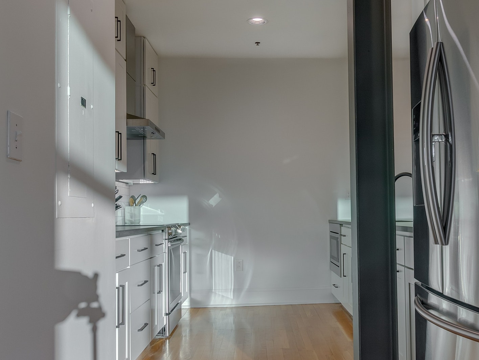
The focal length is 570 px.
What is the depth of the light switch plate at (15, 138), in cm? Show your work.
Edges: (15, 113), (14, 160)
Real span ≈ 11.4 cm
Span in the image = √((15 - 14)² + (160 - 113)²) = 47 px
Distance = focal length × real span / span in the image = 570 × 11.4 / 47 = 138.3 cm
